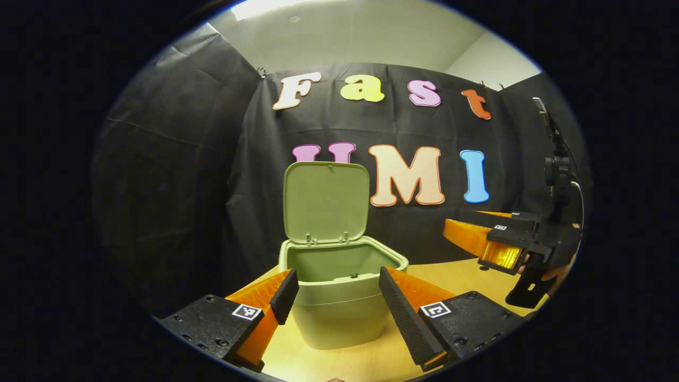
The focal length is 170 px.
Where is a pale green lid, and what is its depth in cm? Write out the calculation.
Location: (326, 187)
Edges: (284, 202), (368, 202)
Span in pixels = 368 - 284 = 84 px
True span ≈ 19.2 cm
Depth = focal length · true span / span in pixels = 170 · 19.2 / 84 = 38.9 cm
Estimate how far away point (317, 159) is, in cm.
76.6
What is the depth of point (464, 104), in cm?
63.2
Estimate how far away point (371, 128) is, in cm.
73.0
